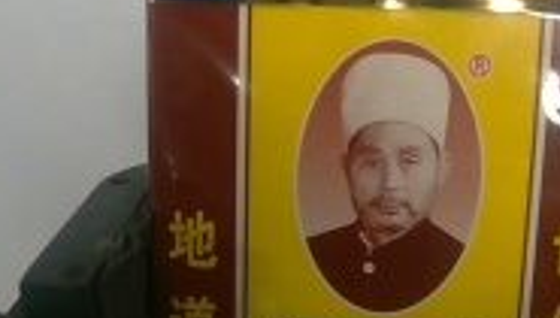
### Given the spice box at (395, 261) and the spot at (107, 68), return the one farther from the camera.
Of the spice box at (395, 261) and the spot at (107, 68), the one with the larger depth is the spot at (107, 68).

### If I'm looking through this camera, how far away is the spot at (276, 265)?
The spot at (276, 265) has a depth from the camera of 7.9 cm.

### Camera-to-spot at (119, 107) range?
The z-distance from the camera to the spot at (119, 107) is 16.2 cm.

